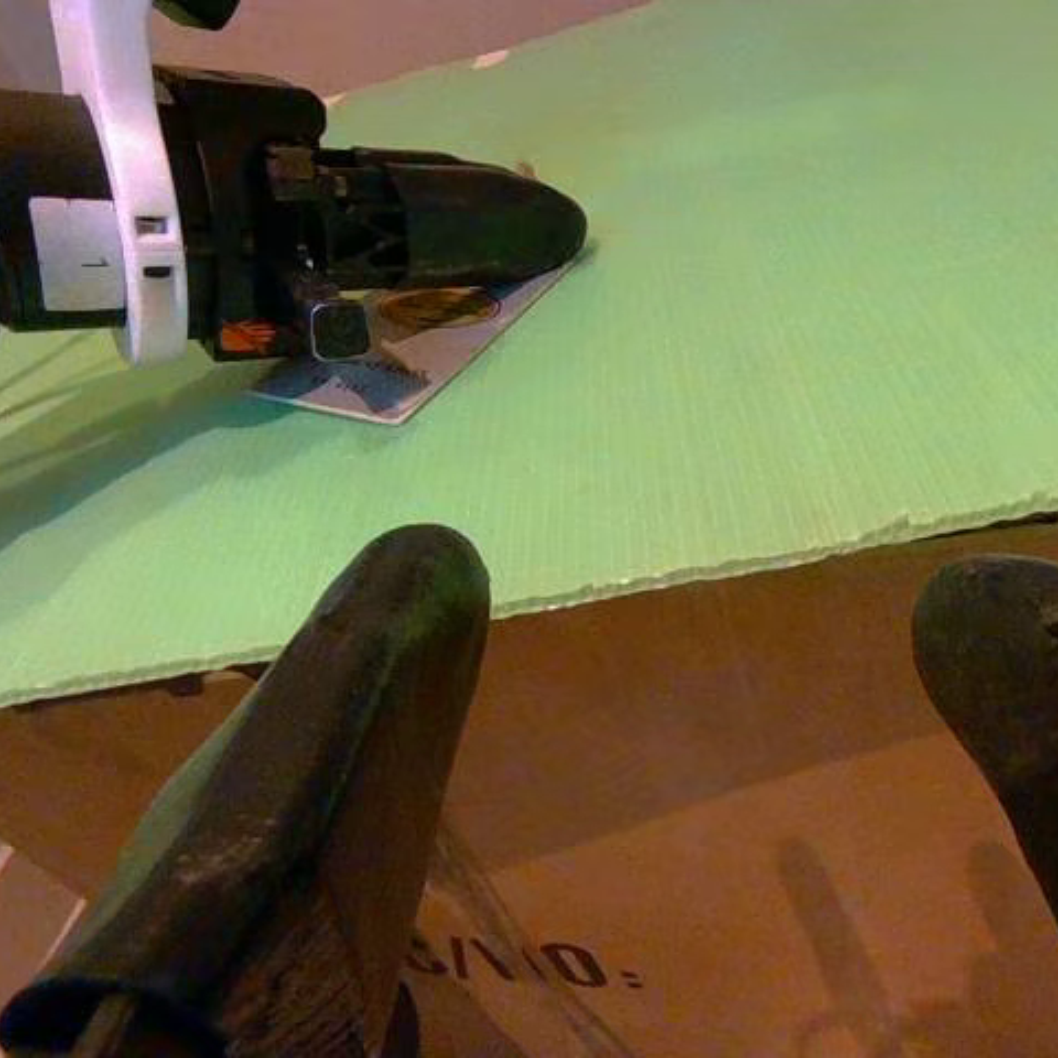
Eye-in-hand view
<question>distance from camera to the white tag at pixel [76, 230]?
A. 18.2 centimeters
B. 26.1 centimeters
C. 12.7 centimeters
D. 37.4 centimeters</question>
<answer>A</answer>
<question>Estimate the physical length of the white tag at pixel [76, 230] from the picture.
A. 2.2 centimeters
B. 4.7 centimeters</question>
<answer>A</answer>
